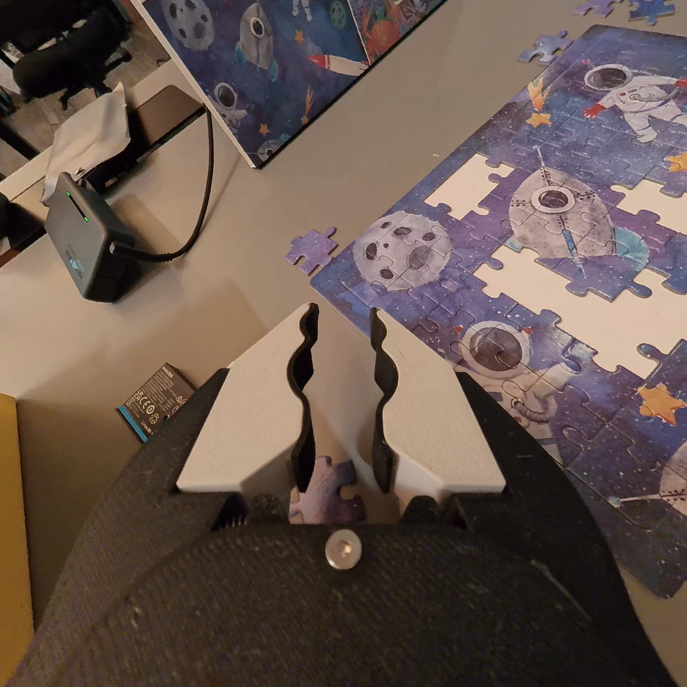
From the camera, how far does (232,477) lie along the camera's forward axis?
0.065 m

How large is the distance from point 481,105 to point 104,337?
335mm

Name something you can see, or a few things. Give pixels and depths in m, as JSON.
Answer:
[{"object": "partly built space jigsaw", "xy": [536, 300], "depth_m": 0.159}, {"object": "puzzle box", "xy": [261, 57], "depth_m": 0.233}, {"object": "battery", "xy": [159, 399], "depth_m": 0.183}]

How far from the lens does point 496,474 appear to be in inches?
2.57

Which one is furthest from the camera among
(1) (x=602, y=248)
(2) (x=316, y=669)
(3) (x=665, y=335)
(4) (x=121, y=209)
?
(4) (x=121, y=209)

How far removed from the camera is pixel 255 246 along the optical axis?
0.758 ft

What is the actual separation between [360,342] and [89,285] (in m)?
0.214

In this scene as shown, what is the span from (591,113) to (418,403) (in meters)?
0.250

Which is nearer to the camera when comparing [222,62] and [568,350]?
[568,350]

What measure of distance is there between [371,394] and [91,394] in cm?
19.6

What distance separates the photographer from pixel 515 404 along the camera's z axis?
143 mm

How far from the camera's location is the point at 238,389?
0.088 metres

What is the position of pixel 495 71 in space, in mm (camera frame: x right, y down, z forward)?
(121, -216, 238)

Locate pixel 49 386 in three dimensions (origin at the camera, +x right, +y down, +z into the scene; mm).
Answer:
(-215, 31, 227)

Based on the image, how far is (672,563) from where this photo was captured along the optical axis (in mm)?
109

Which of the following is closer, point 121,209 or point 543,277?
point 543,277

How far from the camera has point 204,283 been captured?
0.229 m

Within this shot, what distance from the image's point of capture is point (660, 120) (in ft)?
0.595
